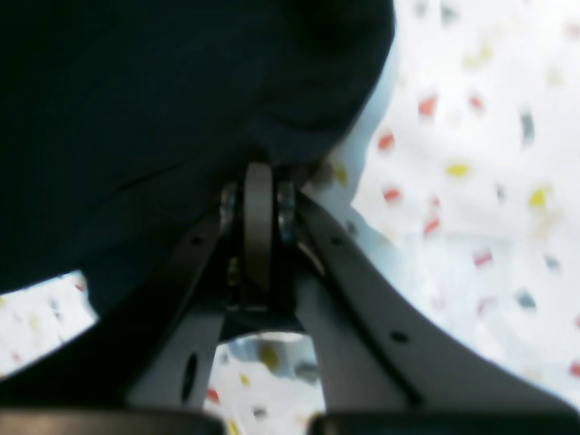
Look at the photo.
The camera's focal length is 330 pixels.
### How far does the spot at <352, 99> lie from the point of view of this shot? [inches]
About 5.7 in.

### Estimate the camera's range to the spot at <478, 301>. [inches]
Around 6.3 in.

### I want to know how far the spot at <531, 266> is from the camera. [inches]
About 6.1 in.

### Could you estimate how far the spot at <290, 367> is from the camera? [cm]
Looks like 18.3 cm.

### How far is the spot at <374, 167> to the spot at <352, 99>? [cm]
About 3.5 cm, straight-line.

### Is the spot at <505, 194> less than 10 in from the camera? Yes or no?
Yes

